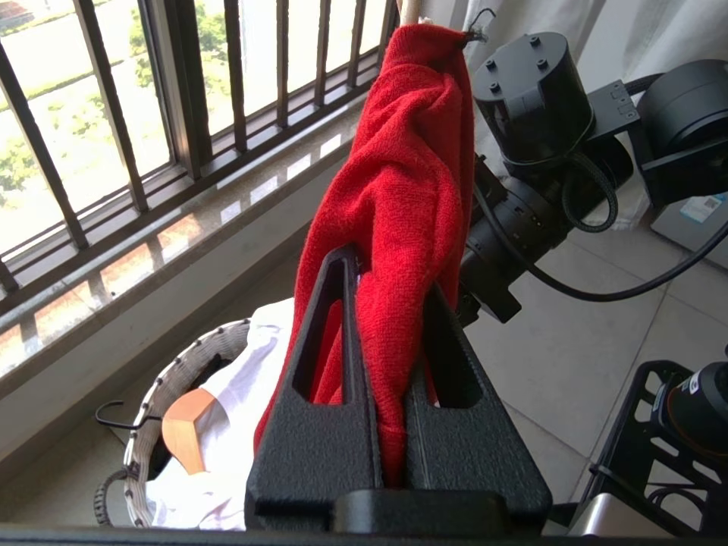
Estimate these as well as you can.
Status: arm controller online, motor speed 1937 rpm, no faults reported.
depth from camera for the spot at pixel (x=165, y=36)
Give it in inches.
30.8 inches.
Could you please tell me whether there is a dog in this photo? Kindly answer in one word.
No
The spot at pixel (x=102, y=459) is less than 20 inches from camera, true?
No.
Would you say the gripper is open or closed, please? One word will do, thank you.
Closed
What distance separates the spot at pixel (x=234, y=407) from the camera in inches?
27.0 inches.
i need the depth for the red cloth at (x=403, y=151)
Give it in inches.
5.3 inches.
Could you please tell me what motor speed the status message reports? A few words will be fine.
1937 rpm
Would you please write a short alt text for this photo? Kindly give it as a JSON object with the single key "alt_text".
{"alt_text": "A robot's black gripper and a red cloth near a barred window, with a woven basket of white fabric and a wooden hanger below."}
